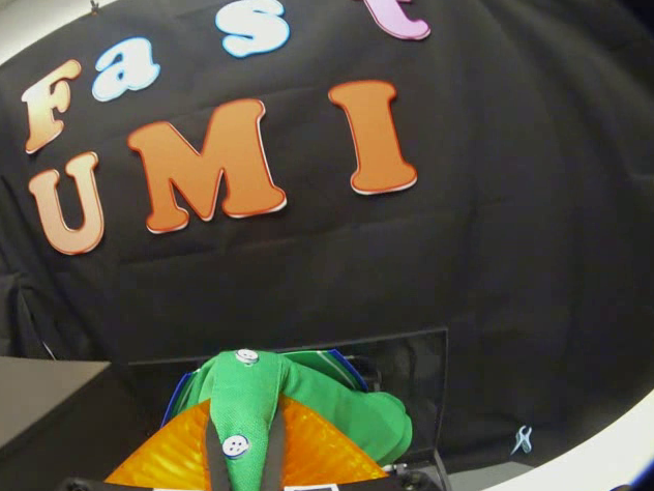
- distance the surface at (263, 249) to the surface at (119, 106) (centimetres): 64.3
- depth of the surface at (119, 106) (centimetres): 74.6
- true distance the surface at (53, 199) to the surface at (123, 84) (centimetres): 47.5
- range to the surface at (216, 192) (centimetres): 80.4
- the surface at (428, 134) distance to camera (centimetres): 79.6
